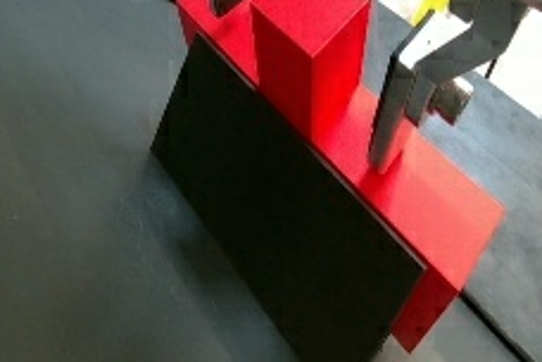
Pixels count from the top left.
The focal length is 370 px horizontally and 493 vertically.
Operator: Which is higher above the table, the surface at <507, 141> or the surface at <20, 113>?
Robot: the surface at <507, 141>
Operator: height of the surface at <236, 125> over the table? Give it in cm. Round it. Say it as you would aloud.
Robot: four centimetres
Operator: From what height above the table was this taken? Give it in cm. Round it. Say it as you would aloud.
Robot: eight centimetres
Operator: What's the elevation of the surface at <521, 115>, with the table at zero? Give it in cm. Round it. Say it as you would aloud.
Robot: fourteen centimetres
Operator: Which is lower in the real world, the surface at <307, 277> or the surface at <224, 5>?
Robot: the surface at <307, 277>
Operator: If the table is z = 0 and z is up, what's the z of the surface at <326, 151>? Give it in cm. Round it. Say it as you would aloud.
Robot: five centimetres
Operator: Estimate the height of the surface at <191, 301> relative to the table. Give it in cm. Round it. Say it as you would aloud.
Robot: zero centimetres
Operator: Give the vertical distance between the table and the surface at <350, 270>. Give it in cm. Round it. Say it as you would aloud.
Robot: three centimetres
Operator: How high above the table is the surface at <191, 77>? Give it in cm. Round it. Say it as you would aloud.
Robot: three centimetres
